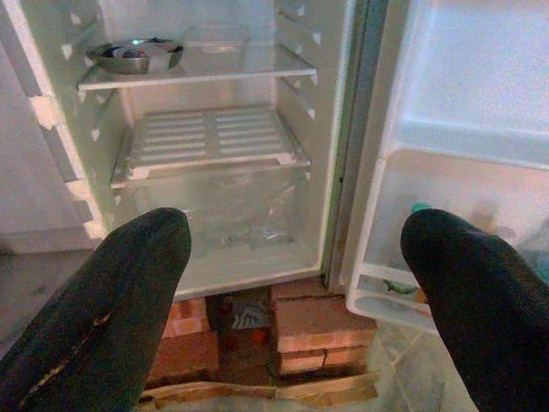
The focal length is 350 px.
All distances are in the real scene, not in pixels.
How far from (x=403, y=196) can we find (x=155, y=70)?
41.4 cm

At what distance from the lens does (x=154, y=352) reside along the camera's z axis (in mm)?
81

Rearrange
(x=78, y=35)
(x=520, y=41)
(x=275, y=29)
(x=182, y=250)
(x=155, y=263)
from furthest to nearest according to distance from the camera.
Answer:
(x=275, y=29)
(x=78, y=35)
(x=520, y=41)
(x=182, y=250)
(x=155, y=263)

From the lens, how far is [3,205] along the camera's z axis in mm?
920

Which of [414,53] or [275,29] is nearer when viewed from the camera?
[414,53]

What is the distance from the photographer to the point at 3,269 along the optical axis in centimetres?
98.1

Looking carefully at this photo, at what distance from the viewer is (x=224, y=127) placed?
71.4 cm

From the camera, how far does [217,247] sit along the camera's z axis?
0.755 meters

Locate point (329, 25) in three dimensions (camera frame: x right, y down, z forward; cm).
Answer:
(7.4, -25.9, 49.1)

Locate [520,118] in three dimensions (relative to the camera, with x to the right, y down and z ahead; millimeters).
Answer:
(279, -103, 398)

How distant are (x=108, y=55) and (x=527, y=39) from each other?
21.49 inches

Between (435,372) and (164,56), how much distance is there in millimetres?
839

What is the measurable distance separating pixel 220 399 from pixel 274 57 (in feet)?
2.251

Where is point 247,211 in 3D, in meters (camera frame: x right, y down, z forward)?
(-0.061, 0.008, 0.715)

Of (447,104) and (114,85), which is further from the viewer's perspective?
(114,85)

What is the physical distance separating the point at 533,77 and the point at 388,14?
6.70 inches

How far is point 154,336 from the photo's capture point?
3.12 inches

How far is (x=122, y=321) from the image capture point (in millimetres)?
63

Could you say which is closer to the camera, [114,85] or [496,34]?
[496,34]

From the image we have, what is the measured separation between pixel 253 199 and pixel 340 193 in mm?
202

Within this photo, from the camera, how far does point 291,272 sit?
2.353 ft

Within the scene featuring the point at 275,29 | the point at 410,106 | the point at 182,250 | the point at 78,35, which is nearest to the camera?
the point at 182,250

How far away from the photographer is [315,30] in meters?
0.538
